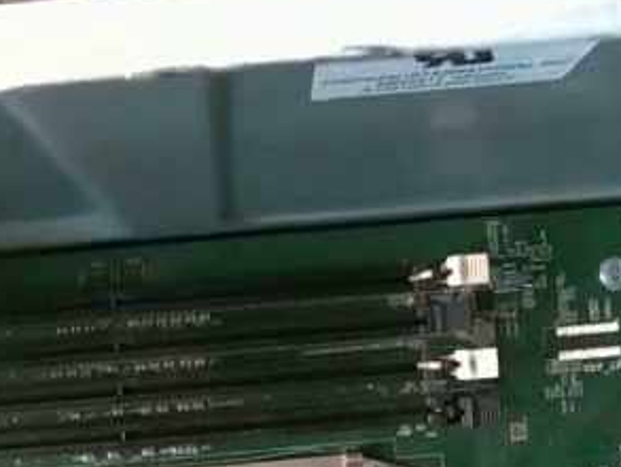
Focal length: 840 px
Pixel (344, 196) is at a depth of eighteen centimetres.
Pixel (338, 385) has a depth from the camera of nineteen centimetres.
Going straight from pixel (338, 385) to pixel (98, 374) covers six centimetres.
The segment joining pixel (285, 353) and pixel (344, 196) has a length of four centimetres.
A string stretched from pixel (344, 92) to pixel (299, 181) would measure five centimetres.
